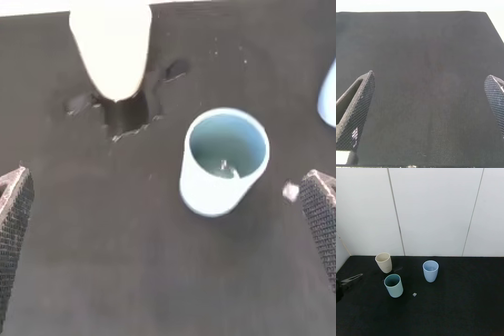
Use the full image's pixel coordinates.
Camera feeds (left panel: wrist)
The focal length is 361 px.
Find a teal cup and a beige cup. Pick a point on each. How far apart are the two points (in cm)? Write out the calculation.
Teal cup: pixel (225, 159), depth ≈ 39.6 cm
Beige cup: pixel (110, 44), depth ≈ 36.9 cm
Offset across the image ≈ 17.0 cm
Depth offset = 39.6 − 36.9 = 2.7 cm
Distance = √(offset across the image² + depth offset²) = √(17.0² + 2.7²) = 17.2 cm
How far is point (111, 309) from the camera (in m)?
0.358
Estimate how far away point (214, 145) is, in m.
0.368
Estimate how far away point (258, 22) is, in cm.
47.2
